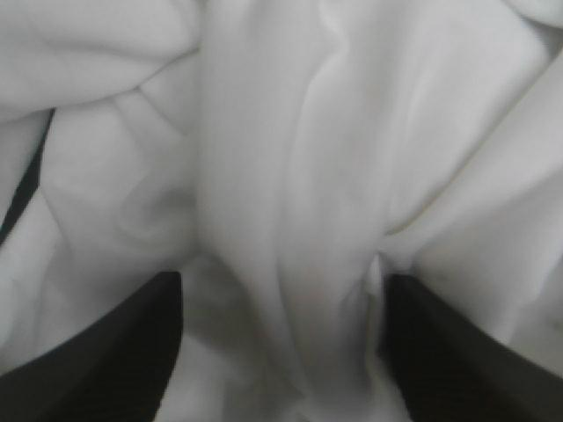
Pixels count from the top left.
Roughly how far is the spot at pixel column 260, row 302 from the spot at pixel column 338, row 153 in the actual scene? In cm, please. Just about 4.5 centimetres.
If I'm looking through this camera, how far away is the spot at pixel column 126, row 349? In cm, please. It's about 8.3 centimetres away.
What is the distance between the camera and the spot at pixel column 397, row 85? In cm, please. Approximately 10.3 centimetres.
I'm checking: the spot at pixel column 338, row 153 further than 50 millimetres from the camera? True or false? true
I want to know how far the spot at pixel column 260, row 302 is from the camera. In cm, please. Roughly 11.8 centimetres from the viewpoint.
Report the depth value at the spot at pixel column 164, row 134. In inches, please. It's roughly 4.9 inches from the lens.
